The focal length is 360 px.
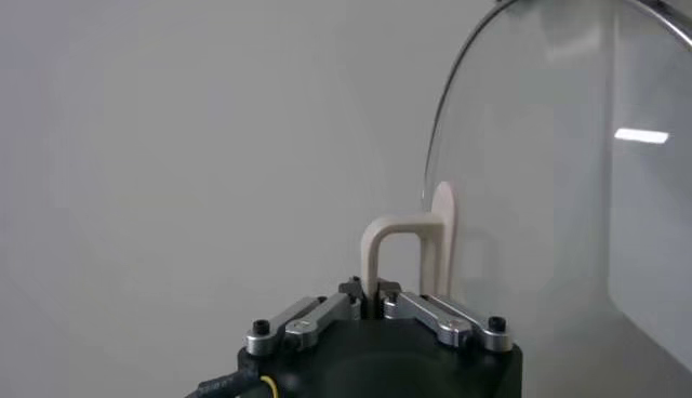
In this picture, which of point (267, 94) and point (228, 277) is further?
point (228, 277)

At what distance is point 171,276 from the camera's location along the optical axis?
0.696 meters

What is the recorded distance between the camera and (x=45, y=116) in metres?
0.640

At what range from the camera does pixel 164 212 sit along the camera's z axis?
66.2 centimetres

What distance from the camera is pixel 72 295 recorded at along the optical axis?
72.4 cm

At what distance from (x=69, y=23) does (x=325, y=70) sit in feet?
1.467

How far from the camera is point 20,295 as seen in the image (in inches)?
29.02

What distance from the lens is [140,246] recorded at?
683 mm

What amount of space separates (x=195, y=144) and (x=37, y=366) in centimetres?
64.0

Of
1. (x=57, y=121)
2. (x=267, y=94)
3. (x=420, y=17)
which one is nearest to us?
(x=420, y=17)

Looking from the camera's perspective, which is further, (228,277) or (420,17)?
(228,277)

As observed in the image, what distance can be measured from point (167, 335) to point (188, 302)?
3.78 inches

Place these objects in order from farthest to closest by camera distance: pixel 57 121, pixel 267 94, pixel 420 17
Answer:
pixel 57 121, pixel 267 94, pixel 420 17

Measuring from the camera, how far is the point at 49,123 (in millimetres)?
642

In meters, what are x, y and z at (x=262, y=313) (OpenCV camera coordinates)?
(-0.170, 0.215, 0.690)

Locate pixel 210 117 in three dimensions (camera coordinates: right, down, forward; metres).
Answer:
(-0.240, -0.146, 0.609)

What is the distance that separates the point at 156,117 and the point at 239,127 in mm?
153

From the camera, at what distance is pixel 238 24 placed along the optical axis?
56.6cm

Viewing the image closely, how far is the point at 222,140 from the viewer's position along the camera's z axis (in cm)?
61.7

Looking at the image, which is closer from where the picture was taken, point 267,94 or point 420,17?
point 420,17

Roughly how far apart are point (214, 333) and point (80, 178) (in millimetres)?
391

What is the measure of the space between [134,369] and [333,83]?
72.4cm

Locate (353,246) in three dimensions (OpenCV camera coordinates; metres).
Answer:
(0.006, 0.078, 0.636)
